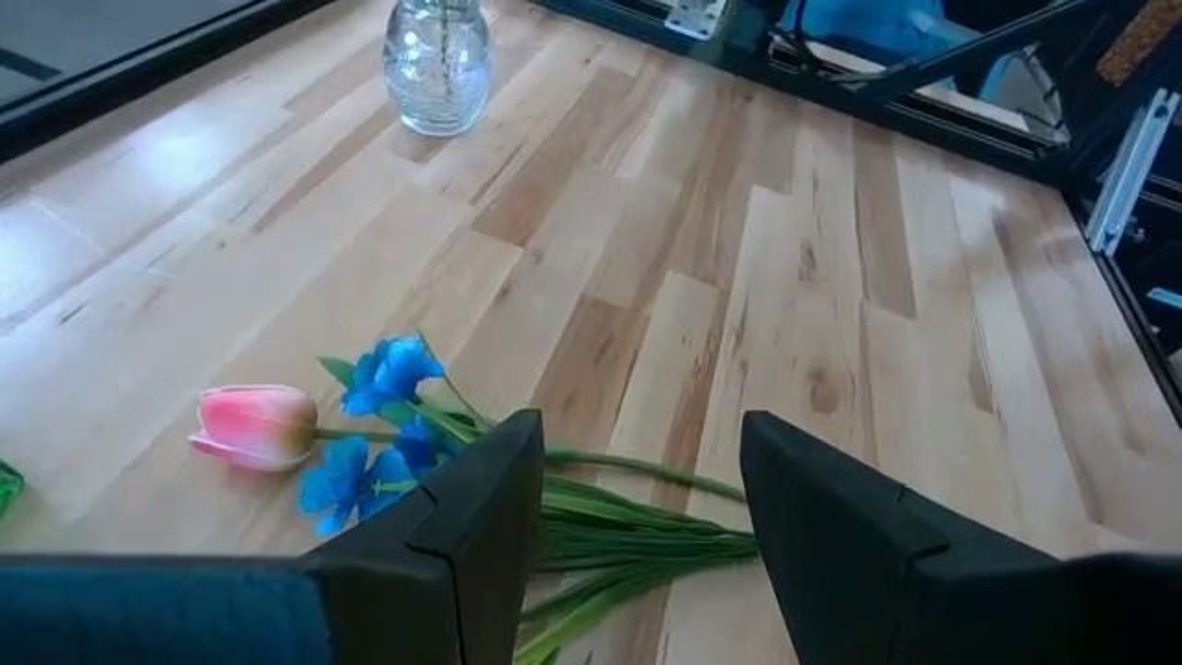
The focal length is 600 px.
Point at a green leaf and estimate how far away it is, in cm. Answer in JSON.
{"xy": [338, 368], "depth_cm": 25.0}
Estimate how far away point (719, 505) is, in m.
0.285
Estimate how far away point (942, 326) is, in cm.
41.7
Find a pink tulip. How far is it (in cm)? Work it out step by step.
Pixel: (255, 433)
Endpoints: (253, 386), (253, 468)
Apparent size = 468 - 386 = 82 px
Physical size ≈ 3.2 cm
Depth = focal length * physical size / apparent size = 600 * 3.2 / 82 = 23.4 cm
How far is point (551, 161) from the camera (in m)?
0.448
